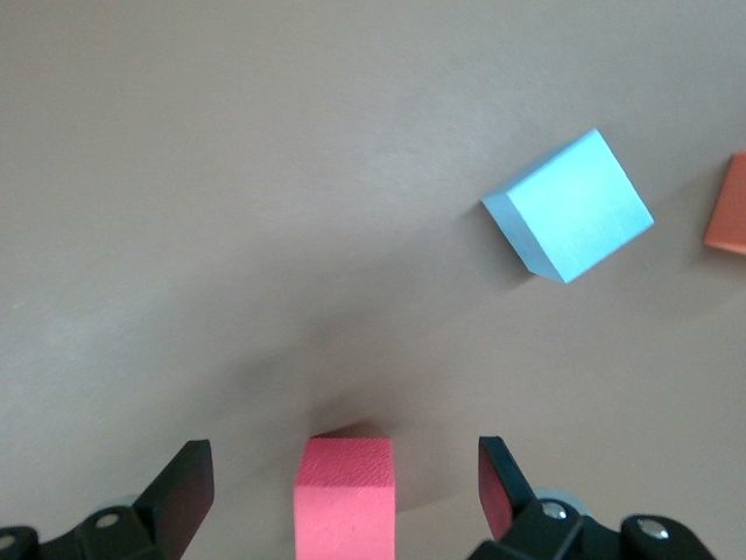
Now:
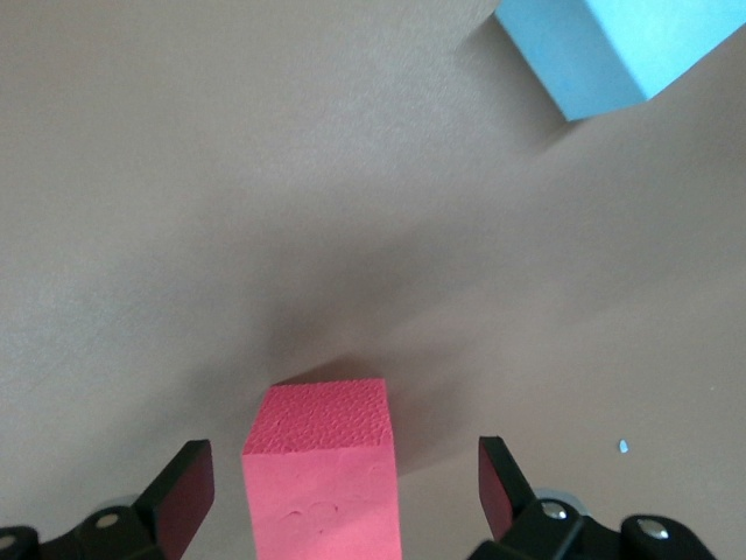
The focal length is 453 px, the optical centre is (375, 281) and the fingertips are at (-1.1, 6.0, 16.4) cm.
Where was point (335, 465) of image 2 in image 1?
[355, 499]
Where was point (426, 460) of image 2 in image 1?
[417, 501]
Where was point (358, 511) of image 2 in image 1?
[367, 532]
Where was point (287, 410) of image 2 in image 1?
[322, 456]
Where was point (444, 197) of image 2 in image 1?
[441, 312]
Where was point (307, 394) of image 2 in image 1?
[336, 446]
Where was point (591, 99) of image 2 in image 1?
[537, 267]
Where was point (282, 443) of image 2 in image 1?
[321, 480]
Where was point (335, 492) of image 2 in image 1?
[353, 517]
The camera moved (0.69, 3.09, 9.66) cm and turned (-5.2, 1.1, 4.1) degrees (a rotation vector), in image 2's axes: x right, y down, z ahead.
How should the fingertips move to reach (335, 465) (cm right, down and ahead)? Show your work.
In image 1: (355, 499)
Lens distortion: small
Corrected for the turn = (355, 499) rotated by (5.2, -1.1, -4.1) degrees = (361, 452)
Parallax in x = 361 − 335 = 26 px
Pixels from centre = 361 − 375 = -14 px
Depth = (focal length × move right − pixels from centre × move ahead) ÷ parallax = (453 × 0.69 − (-14) × 9.66) ÷ 26 = (312.57 − (-135.24)) ÷ 26 = 447.81 ÷ 26 = 17.2 cm
Right of the camera = (x − centre x) × depth ÷ focal length = (335 − 375) × 17.2 ÷ 453 = -1.5 cm
Down from the camera = (y − centre y) × depth ÷ focal length = (465 − 281) × 17.2 ÷ 453 = 7.0 cm
From the fingertips = (right, down, depth) − fingertips = (-1.5, 7.0, 17.2) − (-1.1, 6.0, 16.4) = (-0.4, 1.0, 0.8) cm
Would closing now pinch that exact spot? maybe
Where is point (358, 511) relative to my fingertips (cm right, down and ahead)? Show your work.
In image 1: (367, 532)
Lens distortion: small
Corrected for the turn = (367, 532) rotated by (5.2, -1.1, -4.1) degrees = (375, 481)
Parallax in y = 481 − 511 = -30 px
Pixels from centre = 481 − 281 = 200 px
Depth = (focal length × move down − pixels from centre × move ahead) ÷ parallax = (453 × 3.09 − 200 × 9.66) ÷ (-30) = (1399.77 − 1932) ÷ (-30) = -532.23 ÷ (-30) = 17.7 cm
Right of the camera = (x − centre x) × depth ÷ focal length = (358 − 375) × 17.7 ÷ 453 = -0.7 cm
Down from the camera = (y − centre y) × depth ÷ focal length = (511 − 281) × 17.7 ÷ 453 = 9.0 cm
From the fingertips = (right, down, depth) − fingertips = (-0.7, 9.0, 17.7) − (-1.1, 6.0, 16.4) = (0.4, 3.0, 1.3) cm
Would closing now pinch that exact spot? no
